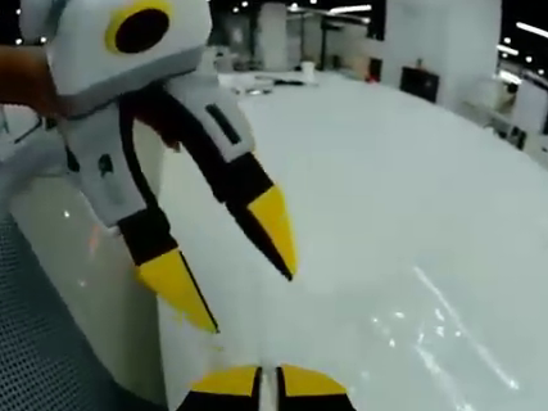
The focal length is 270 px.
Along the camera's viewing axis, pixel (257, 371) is 9 centimeters out.
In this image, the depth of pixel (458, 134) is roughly 58 centimeters.
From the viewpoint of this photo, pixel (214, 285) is 22 centimeters away.
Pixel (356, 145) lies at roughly 44 centimeters from the camera.
